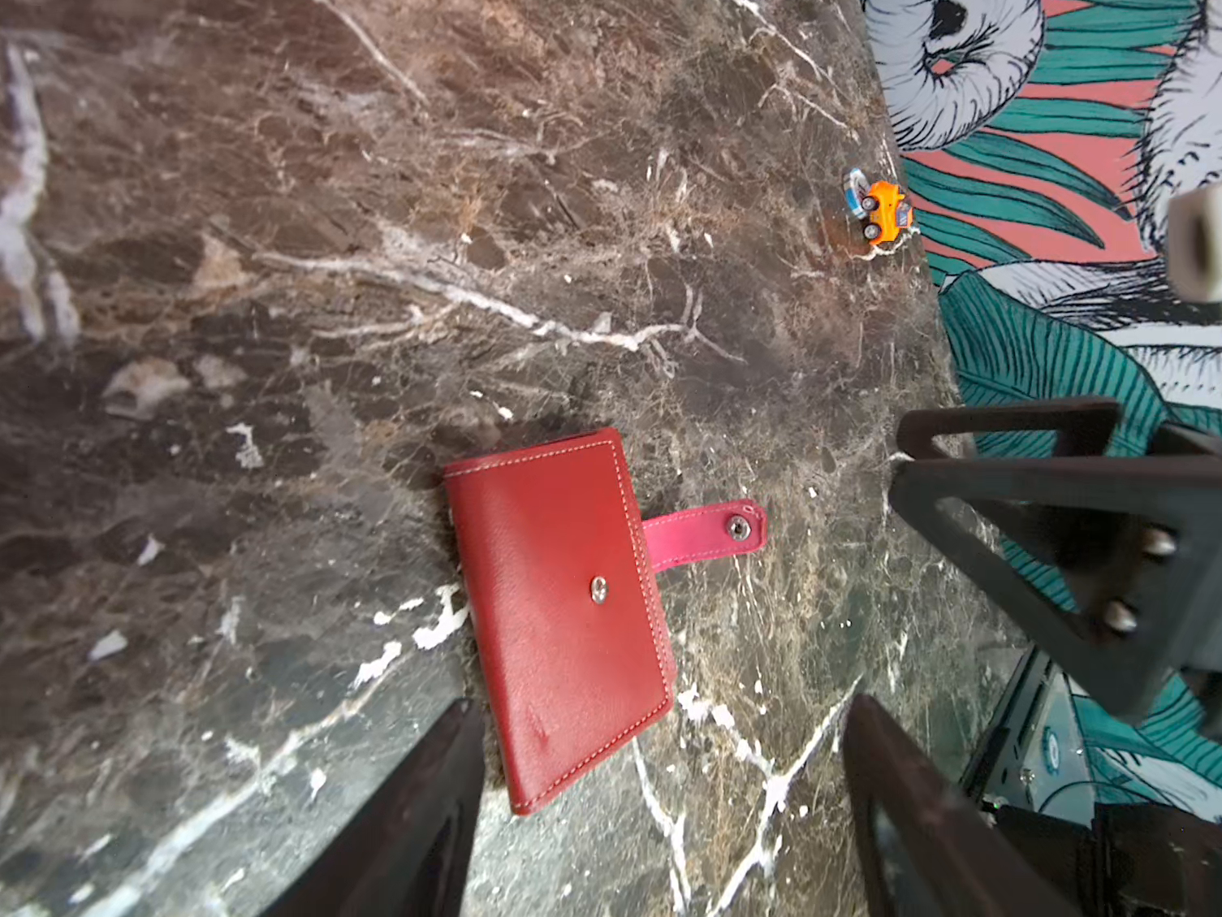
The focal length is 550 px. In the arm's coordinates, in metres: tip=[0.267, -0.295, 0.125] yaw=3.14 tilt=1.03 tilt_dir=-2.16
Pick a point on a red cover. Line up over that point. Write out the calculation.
Red cover: pixel (546, 516)
Spot straight below the gripper: (420, 676)
Offset right in the image: about 0.029 m
Offset up in the image: about 0.047 m
Image right, in the arm's axes = (cos(yaw), sin(yaw)) = (cos(3.14), sin(3.14)) = (-1.000, 0.002)
Image up, in the arm's axes = (-sin(yaw), cos(yaw)) = (-0.002, -1.000)
Move = offset right * image right + offset up * image up = 0.029 * (-1.000, 0.002) + 0.047 * (-0.002, -1.000) = (-0.029, -0.047) m
New position = tip + move = (0.267, -0.295) + (-0.029, -0.047) = (0.238, -0.342) m
Length of the move = sqrt((-0.029)^2 + (-0.047)^2) = 0.055 m
Lined up to begin with (within 0.02 m)? 0.055 >= 0.02, so no
